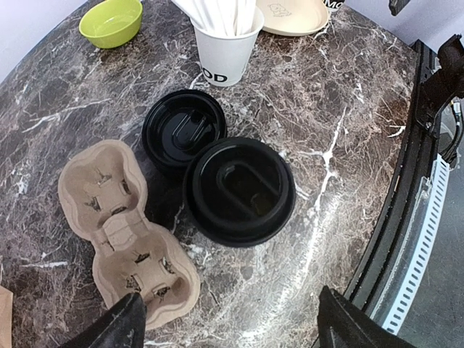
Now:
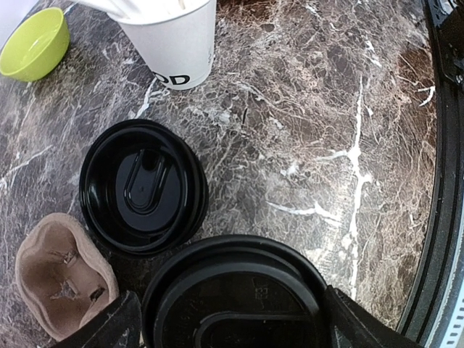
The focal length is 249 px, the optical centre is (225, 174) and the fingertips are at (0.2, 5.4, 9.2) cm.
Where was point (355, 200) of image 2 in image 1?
[322, 186]
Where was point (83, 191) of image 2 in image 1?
[148, 123]
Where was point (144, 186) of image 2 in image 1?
[188, 132]
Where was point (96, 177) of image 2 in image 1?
[157, 118]
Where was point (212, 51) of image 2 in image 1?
[245, 66]
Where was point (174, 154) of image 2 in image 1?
[216, 117]
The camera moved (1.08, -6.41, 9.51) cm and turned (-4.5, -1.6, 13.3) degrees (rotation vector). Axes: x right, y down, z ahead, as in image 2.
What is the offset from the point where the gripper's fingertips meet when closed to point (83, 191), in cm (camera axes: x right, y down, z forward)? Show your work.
Same point in image 1: (148, 123)
Lens distortion: noticeable, but triangulation still works here
With the camera's turn undone = (148, 123) rotated by (4.5, 1.6, -13.3) degrees = (142, 122)
Disparity in y = 122 - 191 = -69 px
Pixels from centre = 122 - 174 = -52 px
Depth = (focal length · move down - pixels from centre · move ahead) / disparity = (249 · (-6.41) - (-52) · 9.51) / (-69) = (-1596.09 - (-494.52)) / (-69) = -1101.57 / (-69) = 16.0 cm
Right of the camera ≈ -10.3 cm
Down from the camera ≈ 1.2 cm
From the fingertips = (right, down, depth) - fingertips = (-10.3, 1.2, 16.0) - (0.2, 5.4, 9.2) = (-10.5, -4.2, 6.8) cm
Is that point where the fingertips would close? no
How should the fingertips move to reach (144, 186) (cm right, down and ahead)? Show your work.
Same point in image 1: (188, 132)
Lens distortion: small
With the camera's turn undone = (188, 132) rotated by (4.5, 1.6, -13.3) degrees = (183, 121)
Disparity in y = 121 - 186 = -65 px
Pixels from centre = 121 - 174 = -53 px
Depth = (focal length · move down - pixels from centre · move ahead) / disparity = (249 · (-6.41) - (-53) · 9.51) / (-65) = (-1596.09 - (-504.03)) / (-65) = -1092.06 / (-65) = 16.8 cm
Right of the camera ≈ -5.7 cm
Down from the camera ≈ 0.8 cm
From the fingertips = (right, down, depth) - fingertips = (-5.7, 0.8, 16.8) - (0.2, 5.4, 9.2) = (-5.9, -4.6, 7.6) cm
Is that point where the fingertips would close? no
